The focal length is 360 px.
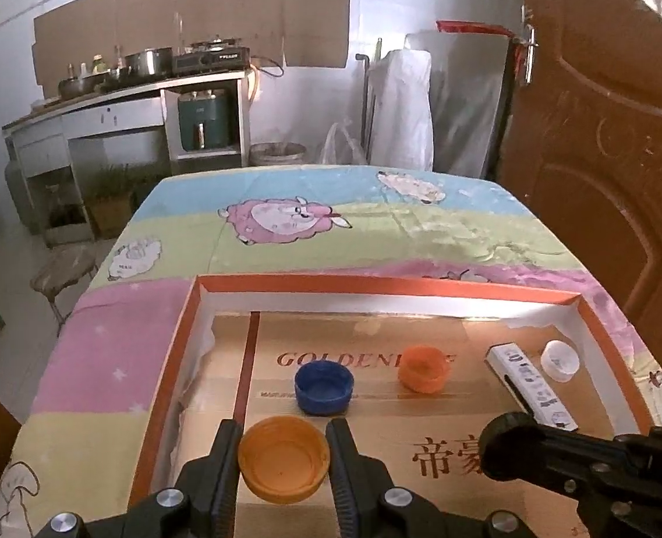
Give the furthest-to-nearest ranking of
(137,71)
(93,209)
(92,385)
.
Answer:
(93,209), (137,71), (92,385)

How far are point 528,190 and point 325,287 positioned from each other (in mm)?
889

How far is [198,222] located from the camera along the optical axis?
36.0 centimetres

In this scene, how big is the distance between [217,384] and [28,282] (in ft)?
5.730

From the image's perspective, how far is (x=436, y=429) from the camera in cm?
17.0

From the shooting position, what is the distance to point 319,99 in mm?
1817

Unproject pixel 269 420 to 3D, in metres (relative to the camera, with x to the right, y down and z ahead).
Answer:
(-0.020, 0.050, 0.109)

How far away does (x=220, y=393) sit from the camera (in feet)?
0.586

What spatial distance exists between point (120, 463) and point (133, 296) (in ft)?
0.478

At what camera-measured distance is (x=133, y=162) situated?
1.615 metres

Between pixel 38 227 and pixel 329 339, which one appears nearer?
pixel 329 339

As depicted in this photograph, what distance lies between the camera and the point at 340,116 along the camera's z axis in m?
1.873

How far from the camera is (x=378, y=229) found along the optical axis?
1.175 feet

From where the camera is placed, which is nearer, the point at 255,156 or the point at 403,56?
the point at 403,56

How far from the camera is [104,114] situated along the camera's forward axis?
1.226 meters

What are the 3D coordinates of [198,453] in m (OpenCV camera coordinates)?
(-0.063, 0.087, 0.146)

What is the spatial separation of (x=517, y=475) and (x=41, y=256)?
2098 millimetres

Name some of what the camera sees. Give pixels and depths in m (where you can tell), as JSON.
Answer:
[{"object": "kitchen counter", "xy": [127, 105], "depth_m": 1.233}, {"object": "shallow cardboard tray", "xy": [383, 286], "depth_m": 0.235}, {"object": "brown door", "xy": [639, 105]}, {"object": "sheep-print cloth", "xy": [348, 222], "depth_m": 0.367}, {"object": "large orange cap", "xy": [284, 459], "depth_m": 0.102}]
